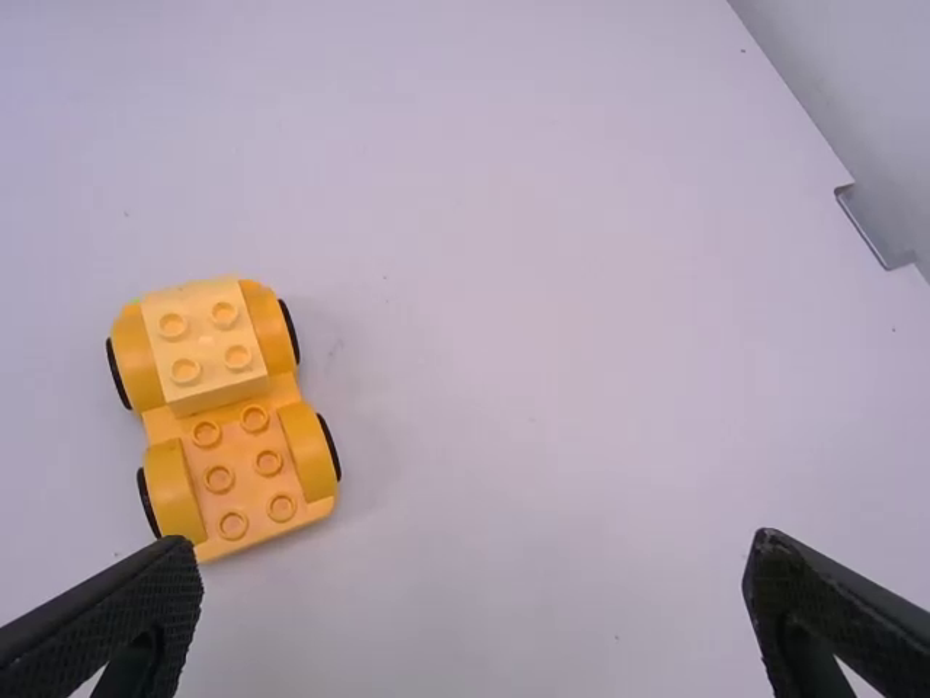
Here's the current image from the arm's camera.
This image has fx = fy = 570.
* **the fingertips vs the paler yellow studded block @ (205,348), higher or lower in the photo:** lower
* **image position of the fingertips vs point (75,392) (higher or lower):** lower
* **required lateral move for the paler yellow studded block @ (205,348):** left
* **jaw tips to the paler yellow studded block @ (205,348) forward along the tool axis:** 9 centimeters
